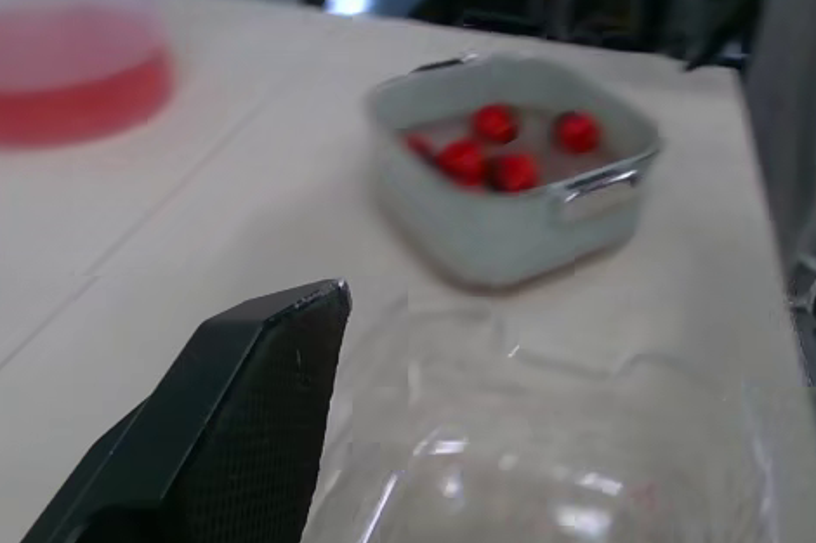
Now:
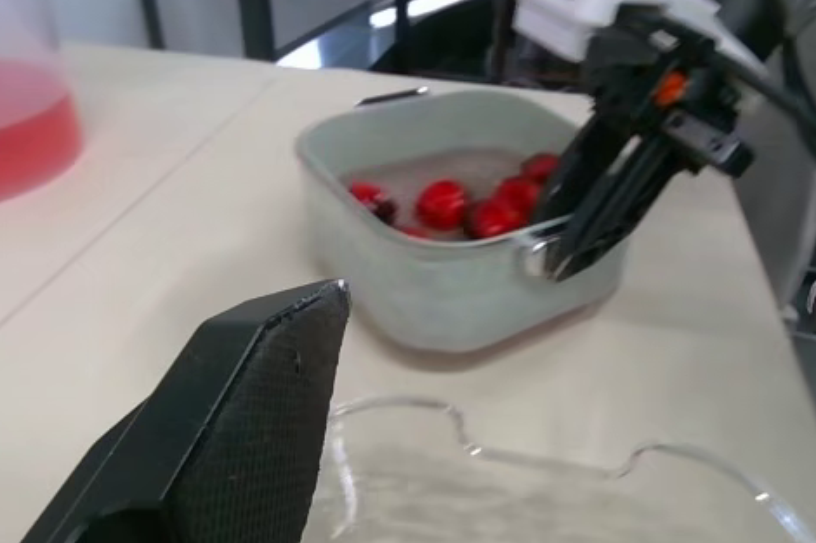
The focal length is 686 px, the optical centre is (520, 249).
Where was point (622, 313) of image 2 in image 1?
[639, 251]
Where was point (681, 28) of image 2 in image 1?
moved
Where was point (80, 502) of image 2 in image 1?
on the gripper
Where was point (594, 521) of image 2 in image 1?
[601, 414]
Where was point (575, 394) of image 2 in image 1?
[593, 318]
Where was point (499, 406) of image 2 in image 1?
[530, 324]
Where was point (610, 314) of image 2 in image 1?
[628, 253]
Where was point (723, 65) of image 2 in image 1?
moved
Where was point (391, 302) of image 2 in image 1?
[446, 235]
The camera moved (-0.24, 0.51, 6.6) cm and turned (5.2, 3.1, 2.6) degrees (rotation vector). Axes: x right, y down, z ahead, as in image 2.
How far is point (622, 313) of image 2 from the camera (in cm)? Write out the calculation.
Same point in image 1: (639, 251)
Lens distortion: small
Corrected for the turn = (639, 251) rotated by (-5.2, -3.1, -2.6) degrees = (603, 309)
Parallax in x = 603 − 622 = -19 px
Pixels from centre = 603 − 520 = 83 px
Depth = (focal length × move right − pixels from centre × move ahead) / parallax = (686 × (-0.24) − 83 × 6.6) / (-19) = (-164.64 − 547.8) / (-19) = -712.44 / (-19) = 37.5 cm
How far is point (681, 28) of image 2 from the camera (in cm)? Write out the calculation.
Same point in image 1: it moved, so can't triangulate
Depth by eye ≈ 22.5 cm
